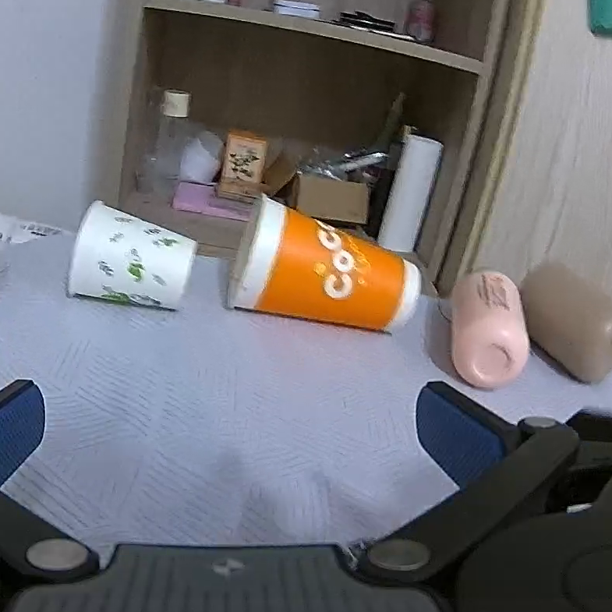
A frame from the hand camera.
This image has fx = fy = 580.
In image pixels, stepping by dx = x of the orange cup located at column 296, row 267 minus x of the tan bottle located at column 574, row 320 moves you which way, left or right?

left

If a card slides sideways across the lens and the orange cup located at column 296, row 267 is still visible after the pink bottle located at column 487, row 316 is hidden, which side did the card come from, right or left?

right

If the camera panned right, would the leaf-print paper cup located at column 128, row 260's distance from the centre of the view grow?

yes

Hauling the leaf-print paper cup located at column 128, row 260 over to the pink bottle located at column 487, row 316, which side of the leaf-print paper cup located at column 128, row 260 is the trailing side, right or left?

left

